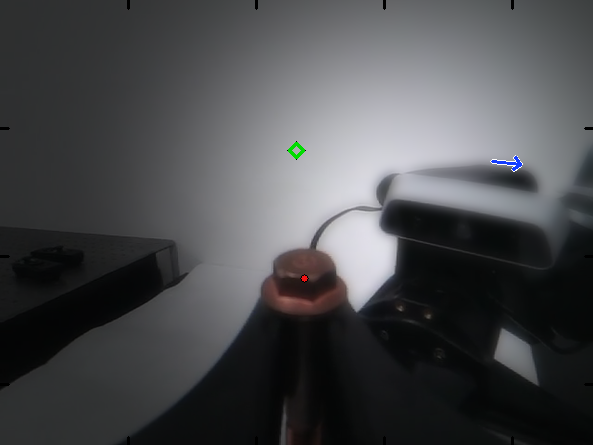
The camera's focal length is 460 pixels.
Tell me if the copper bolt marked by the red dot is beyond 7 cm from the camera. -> yes
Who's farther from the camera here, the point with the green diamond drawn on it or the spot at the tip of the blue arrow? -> the point with the green diamond drawn on it
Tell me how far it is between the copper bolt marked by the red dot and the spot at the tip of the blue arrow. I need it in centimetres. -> 69.4 cm
